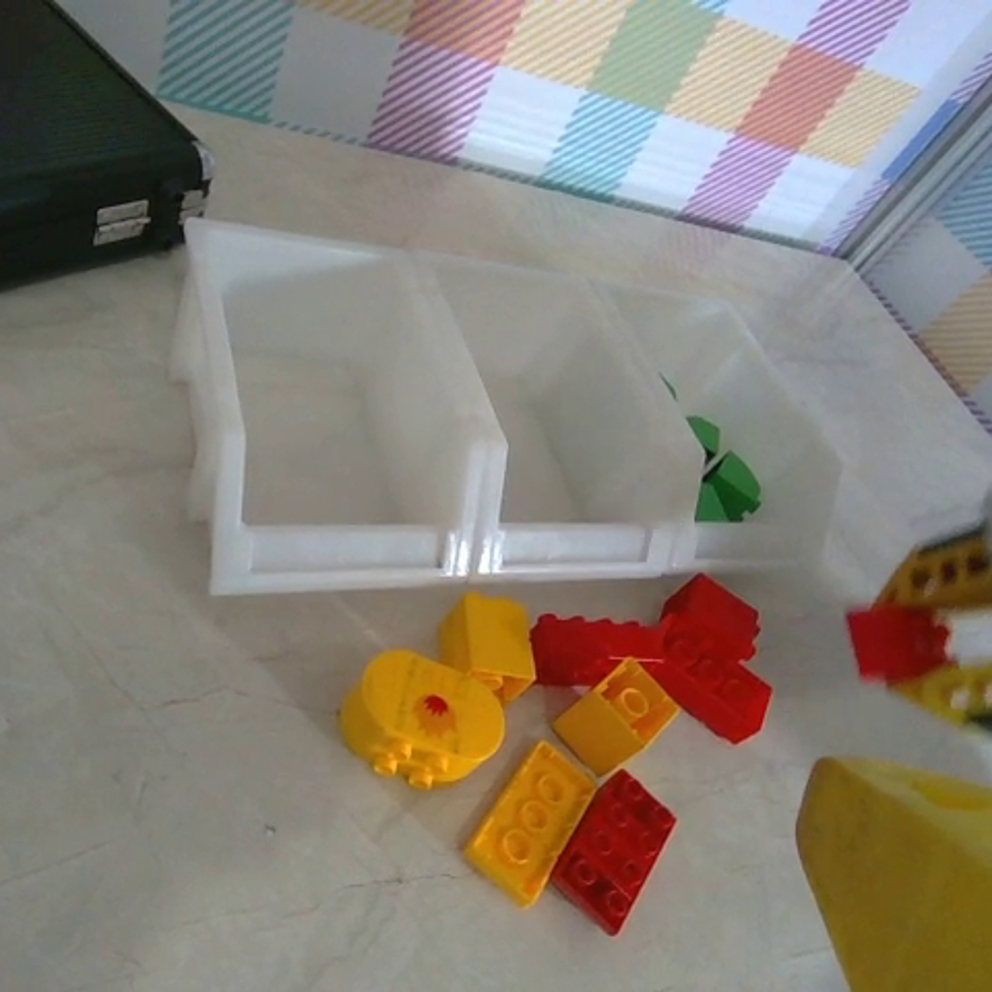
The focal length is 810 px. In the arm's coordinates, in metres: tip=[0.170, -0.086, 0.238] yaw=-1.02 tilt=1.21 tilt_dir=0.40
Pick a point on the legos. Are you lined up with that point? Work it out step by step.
Legos: pixel (563, 724)
Spot straight below the gripper: below the picture
Offset right in the picture ≈ 0.167 m
Offset up in the picture ≈ 0.133 m
Picture right, in the arm's axes = (cos(yaw), sin(yaw)) = (cos(-1.02), sin(-1.02)) = (0.523, -0.852)
Picture up, in the arm's axes = (-sin(yaw), cos(yaw)) = (0.852, 0.523)
Move = offset right × picture right + offset up × picture up = 0.167 × (0.523, -0.852) + 0.133 × (0.852, 0.523) = (0.201, -0.073) m
Target = tip + move = (0.170, -0.086) + (0.201, -0.073) = (0.371, -0.159) m
Distance to move = √(0.201² + (-0.073)²) = 0.214 m
Lined up (within 0.02 m)? 0.214 ≥ 0.02, so no
